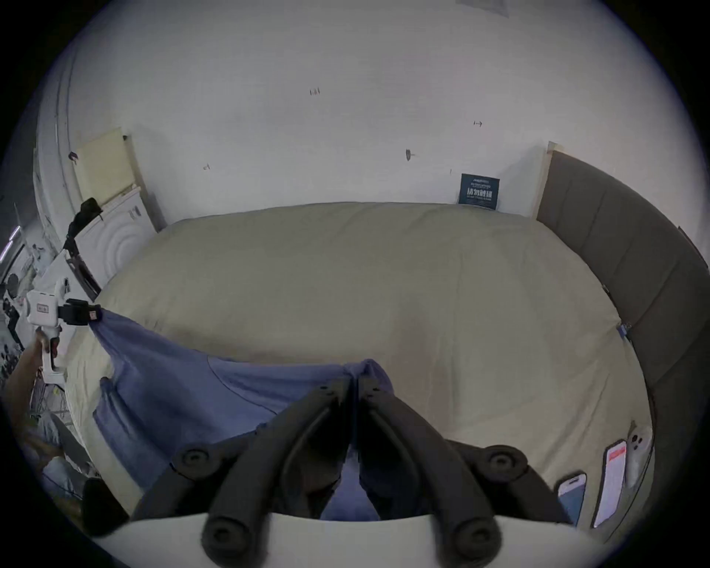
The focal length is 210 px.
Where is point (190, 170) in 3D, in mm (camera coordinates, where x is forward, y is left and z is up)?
(796, 891, 620)

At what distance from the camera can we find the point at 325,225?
25.26 inches

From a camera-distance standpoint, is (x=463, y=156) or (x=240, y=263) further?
(x=463, y=156)

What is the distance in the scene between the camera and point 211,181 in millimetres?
839

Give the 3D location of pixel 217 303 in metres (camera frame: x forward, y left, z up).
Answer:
(0.412, 0.312, -0.044)

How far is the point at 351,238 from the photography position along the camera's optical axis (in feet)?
1.853

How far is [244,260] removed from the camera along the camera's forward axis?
1.751 ft

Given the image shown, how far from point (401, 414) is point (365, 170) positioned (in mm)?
854

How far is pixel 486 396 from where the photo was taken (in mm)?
229

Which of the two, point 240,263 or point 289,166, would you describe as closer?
point 240,263

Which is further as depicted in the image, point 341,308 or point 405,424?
point 341,308

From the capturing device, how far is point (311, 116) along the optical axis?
2.051ft

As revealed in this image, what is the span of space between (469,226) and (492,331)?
398mm

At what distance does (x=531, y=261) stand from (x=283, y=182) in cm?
95.7

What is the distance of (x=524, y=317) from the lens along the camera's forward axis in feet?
1.011

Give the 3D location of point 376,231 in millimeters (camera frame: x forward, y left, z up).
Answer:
(582, -60, 150)

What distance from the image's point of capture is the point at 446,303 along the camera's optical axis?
1.187 ft

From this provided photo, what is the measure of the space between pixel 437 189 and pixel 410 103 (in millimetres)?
363

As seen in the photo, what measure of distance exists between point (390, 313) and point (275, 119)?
2.809 ft

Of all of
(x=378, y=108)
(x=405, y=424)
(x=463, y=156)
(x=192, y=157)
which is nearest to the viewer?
(x=405, y=424)

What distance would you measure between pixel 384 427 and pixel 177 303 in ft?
1.953

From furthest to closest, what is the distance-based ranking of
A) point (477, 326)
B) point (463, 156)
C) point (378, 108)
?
1. point (463, 156)
2. point (378, 108)
3. point (477, 326)

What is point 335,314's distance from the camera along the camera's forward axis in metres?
0.369
